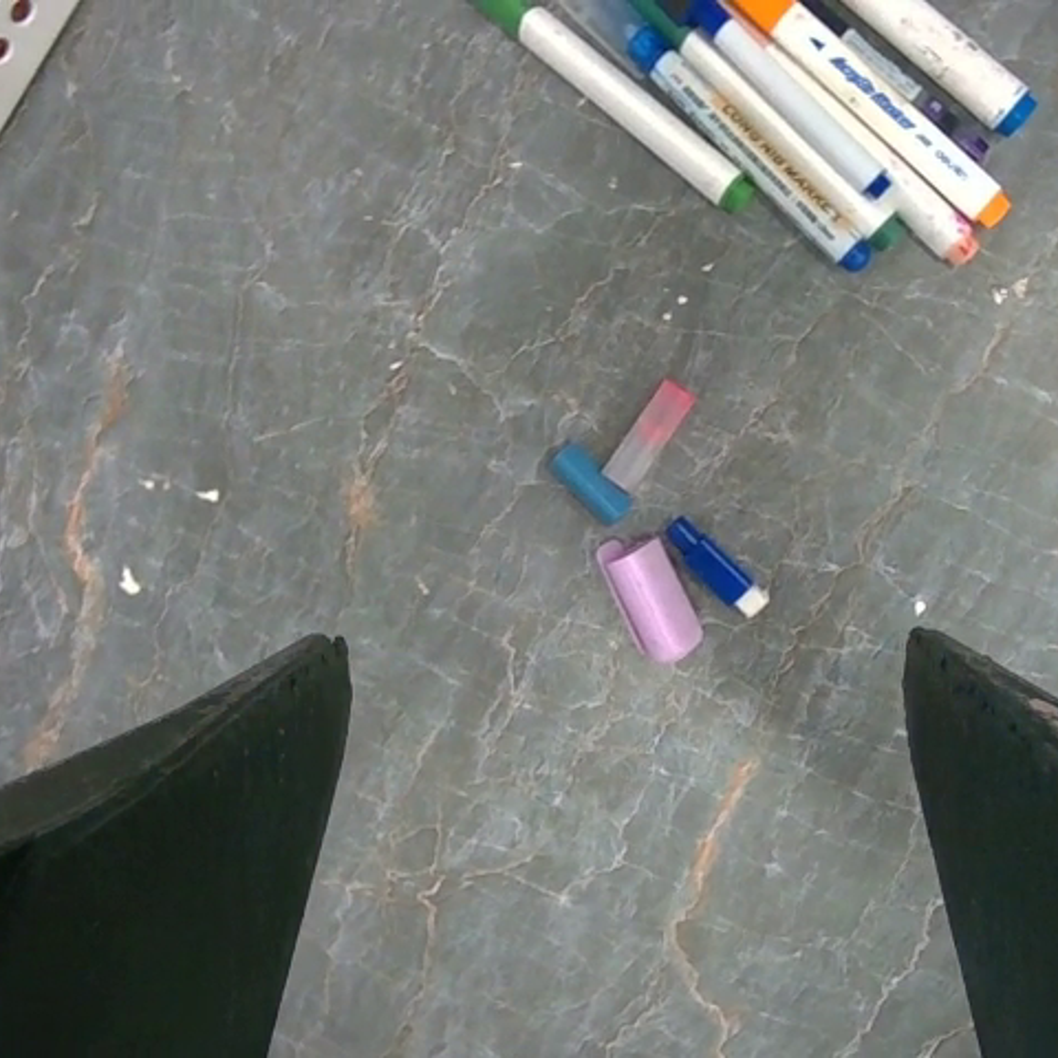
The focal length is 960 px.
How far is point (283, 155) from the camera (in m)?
0.328
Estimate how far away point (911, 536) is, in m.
0.324
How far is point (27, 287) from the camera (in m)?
0.343
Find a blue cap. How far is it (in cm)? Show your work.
Position in the image: (602, 497)
Opposite edges: (558, 451), (623, 516)
Apparent size = sqrt((623 - 558)^2 + (516 - 451)^2) = 92 px
Real size ≈ 3.1 cm
Distance = focal length * real size / apparent size = 960 * 3.1 / 92 = 32.3 cm
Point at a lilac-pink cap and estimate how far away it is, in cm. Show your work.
Position in the image: (635, 563)
Opposite edges: (625, 540), (680, 660)
Apparent size = sqrt((680 - 625)^2 + (660 - 540)^2) = 132 px
Real size ≈ 4.4 cm
Distance = focal length * real size / apparent size = 960 * 4.4 / 132 = 32.0 cm
